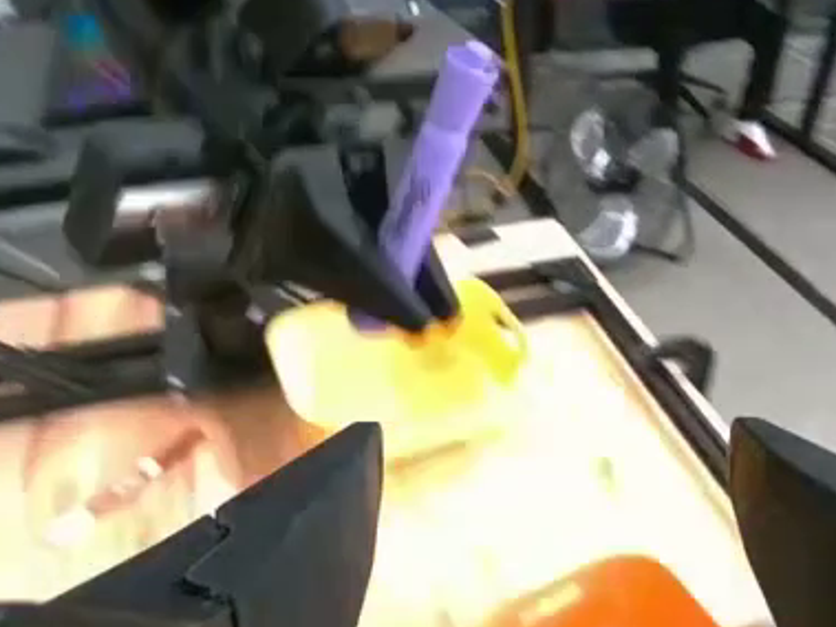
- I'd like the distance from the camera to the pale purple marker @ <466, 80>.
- 0.214 m or so.
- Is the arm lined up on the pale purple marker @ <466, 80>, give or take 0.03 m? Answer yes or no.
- No
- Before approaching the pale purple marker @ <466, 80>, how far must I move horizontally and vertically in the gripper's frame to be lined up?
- It's 0.020 m left and 0.049 m up.
